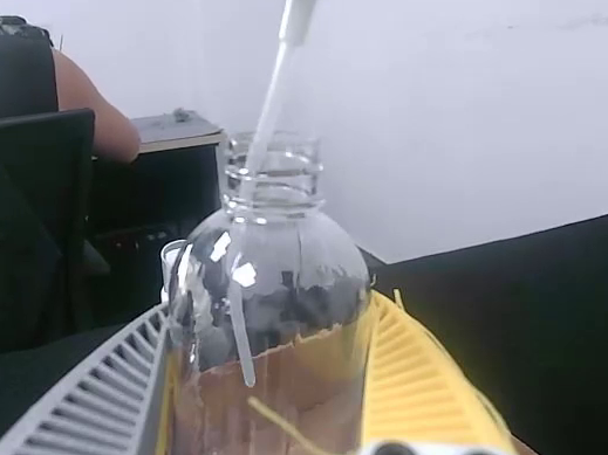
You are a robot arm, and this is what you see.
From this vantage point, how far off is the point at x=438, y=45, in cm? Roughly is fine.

It's 94 cm away.

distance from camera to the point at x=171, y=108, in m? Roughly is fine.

That's 1.85 m.

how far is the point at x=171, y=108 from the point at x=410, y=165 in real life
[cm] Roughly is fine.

My estimate is 107 cm.

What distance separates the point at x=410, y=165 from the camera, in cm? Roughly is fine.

It's roughly 107 cm from the lens.

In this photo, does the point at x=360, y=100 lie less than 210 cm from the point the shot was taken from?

yes

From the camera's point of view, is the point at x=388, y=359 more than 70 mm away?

yes

